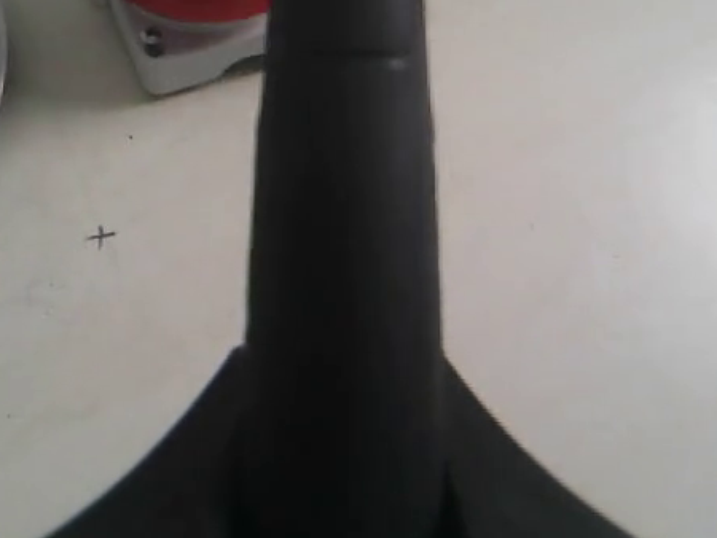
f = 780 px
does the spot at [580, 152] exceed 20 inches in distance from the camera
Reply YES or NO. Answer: NO.
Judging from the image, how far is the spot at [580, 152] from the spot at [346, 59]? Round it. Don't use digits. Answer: Eleven inches.
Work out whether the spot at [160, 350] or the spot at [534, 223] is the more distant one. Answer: The spot at [534, 223].
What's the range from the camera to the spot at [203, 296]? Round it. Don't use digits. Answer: Eleven inches.
